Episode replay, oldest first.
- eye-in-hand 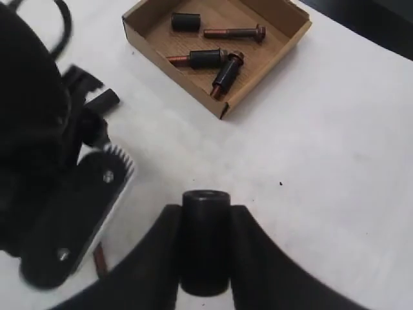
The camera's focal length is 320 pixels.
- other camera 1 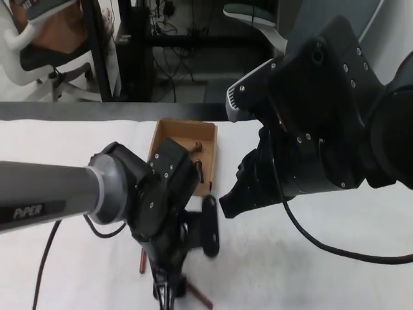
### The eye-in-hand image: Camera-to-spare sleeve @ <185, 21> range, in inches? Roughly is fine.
15

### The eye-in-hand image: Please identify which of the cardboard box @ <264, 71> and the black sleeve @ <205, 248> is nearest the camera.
black sleeve

